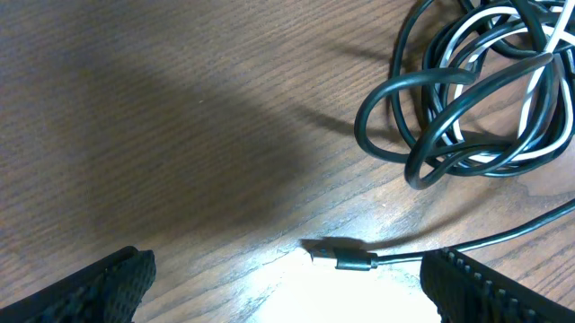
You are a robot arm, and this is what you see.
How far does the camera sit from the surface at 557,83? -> 0.177 m.
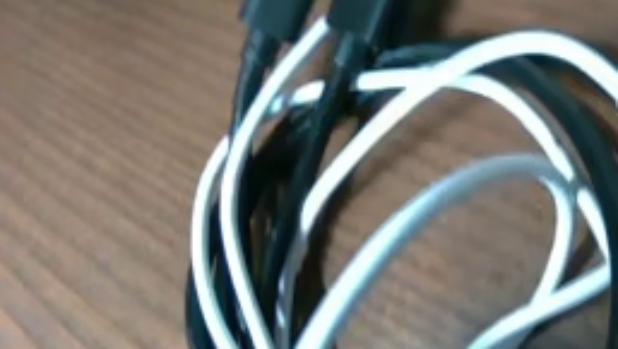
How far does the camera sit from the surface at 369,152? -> 0.158 m.
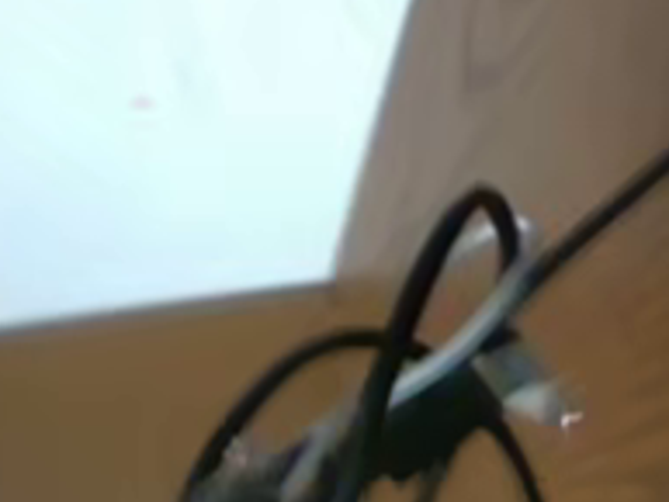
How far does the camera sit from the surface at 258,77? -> 0.770 m.
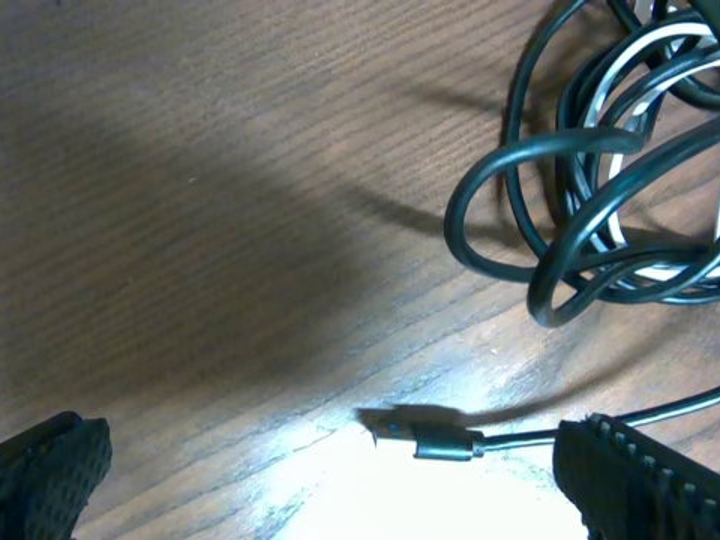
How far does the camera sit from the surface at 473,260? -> 0.118 m.
